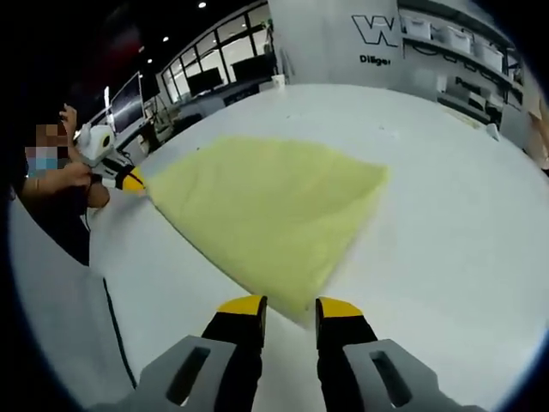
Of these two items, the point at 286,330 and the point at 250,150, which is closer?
the point at 286,330

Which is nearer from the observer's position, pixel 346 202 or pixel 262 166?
pixel 346 202

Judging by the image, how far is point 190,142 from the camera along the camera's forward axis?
478 millimetres

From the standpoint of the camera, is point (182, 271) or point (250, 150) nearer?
point (182, 271)

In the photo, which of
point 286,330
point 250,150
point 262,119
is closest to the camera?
point 286,330

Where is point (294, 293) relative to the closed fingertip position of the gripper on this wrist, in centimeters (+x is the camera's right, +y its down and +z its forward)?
(-0.2, 0.9, 0.9)

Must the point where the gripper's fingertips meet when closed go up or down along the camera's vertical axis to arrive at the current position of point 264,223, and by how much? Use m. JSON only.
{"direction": "up", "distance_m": 0.046}

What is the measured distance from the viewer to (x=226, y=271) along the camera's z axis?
16.2 centimetres

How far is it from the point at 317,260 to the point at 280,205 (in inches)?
3.13

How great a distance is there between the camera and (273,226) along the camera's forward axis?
0.19 metres

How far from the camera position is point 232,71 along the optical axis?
3.15m

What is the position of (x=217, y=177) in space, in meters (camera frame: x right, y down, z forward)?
(-0.106, -0.060, 0.275)

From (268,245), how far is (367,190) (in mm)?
128

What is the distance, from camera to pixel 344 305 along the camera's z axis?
0.09m

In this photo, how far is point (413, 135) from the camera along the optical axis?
0.28 m

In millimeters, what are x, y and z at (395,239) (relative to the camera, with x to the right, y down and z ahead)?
(108, 24, 149)

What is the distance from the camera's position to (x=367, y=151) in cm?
25.7

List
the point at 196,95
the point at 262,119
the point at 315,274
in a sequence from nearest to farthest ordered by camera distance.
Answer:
the point at 315,274, the point at 262,119, the point at 196,95

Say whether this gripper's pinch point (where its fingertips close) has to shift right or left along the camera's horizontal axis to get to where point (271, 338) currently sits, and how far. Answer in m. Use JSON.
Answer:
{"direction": "left", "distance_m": 0.020}

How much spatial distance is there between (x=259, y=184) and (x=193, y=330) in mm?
190

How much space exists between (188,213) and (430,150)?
0.42 m

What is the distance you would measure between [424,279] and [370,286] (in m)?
0.05

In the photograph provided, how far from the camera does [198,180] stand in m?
0.28

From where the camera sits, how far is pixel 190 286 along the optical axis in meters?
0.16

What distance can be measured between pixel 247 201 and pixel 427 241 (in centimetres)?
21.0

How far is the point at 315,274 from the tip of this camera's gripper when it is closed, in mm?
23

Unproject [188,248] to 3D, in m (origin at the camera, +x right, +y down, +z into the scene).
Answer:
(-0.113, 0.040, 0.192)
